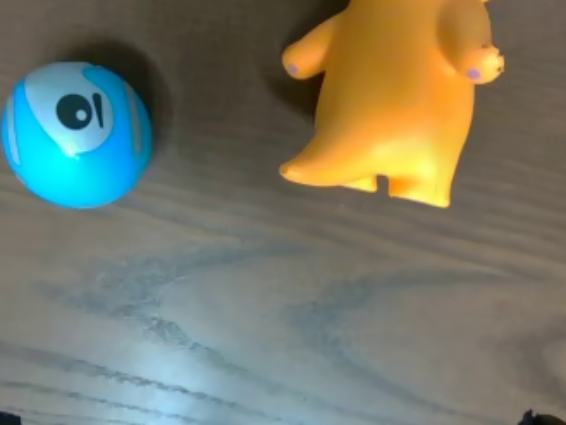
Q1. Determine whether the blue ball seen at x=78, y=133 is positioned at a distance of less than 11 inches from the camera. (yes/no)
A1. Yes

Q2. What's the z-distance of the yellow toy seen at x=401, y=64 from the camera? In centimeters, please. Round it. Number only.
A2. 21

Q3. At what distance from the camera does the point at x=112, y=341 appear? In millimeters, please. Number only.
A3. 265

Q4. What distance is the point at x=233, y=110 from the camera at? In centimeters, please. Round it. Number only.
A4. 27

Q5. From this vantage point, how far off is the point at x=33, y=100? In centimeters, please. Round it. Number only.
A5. 20

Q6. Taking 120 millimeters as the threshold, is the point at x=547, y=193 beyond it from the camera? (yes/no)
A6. Yes

